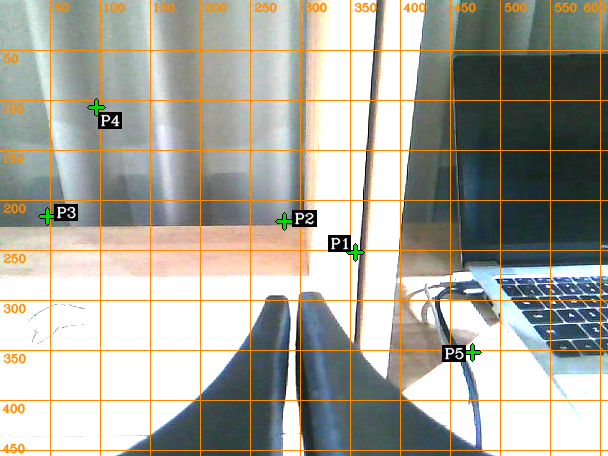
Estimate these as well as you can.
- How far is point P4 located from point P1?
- ~18 inches
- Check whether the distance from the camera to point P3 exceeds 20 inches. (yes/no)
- yes
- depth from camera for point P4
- ~24 inches
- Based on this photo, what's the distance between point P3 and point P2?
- ~13 inches
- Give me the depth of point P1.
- ~11 inches
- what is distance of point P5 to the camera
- ~15 inches
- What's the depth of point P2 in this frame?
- ~25 inches
